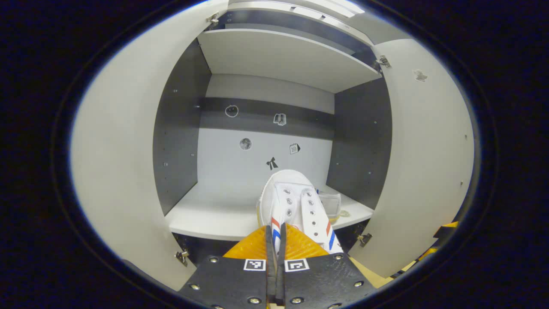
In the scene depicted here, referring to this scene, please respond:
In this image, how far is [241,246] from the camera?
3.18 inches

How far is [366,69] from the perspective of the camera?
0.224 metres

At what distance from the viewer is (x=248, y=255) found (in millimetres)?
70

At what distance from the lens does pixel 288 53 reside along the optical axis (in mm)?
239

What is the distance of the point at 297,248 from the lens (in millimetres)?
78

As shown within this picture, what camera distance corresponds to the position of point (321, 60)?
0.246 meters

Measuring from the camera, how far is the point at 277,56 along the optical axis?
9.97 inches

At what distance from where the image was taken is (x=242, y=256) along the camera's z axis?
67mm

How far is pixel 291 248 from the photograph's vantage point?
0.079 metres
